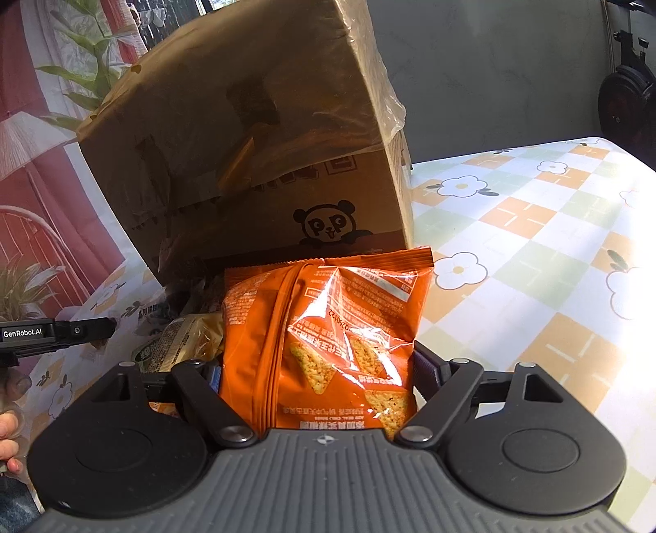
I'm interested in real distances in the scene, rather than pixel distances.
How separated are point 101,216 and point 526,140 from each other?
5.787 feet

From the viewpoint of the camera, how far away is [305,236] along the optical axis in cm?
23.2

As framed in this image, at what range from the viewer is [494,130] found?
1238mm

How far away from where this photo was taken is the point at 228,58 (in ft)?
0.491

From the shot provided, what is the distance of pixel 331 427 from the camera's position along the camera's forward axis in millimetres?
87

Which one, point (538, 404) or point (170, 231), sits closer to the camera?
point (538, 404)

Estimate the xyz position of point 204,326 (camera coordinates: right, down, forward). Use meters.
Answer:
(-0.082, 0.039, 0.195)

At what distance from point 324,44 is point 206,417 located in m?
0.181

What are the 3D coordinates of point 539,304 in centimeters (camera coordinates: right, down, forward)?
(13.2, 2.1, 15.5)

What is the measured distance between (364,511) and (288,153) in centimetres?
19.1

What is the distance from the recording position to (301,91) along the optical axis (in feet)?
0.525

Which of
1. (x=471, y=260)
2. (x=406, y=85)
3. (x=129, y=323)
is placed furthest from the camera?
(x=406, y=85)

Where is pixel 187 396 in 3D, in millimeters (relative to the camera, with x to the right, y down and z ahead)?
(-36, 33, 70)

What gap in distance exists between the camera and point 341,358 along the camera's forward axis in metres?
0.100

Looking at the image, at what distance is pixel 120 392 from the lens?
0.236ft

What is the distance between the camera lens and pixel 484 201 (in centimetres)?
26.5

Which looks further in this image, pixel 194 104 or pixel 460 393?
pixel 194 104

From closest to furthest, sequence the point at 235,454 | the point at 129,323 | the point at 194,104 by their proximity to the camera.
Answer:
the point at 235,454, the point at 194,104, the point at 129,323

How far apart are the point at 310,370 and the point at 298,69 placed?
0.160 meters

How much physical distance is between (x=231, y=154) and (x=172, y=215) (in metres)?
0.095

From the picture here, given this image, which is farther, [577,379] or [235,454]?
[577,379]

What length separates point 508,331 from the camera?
15.1cm

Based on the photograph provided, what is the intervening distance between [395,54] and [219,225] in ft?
4.353
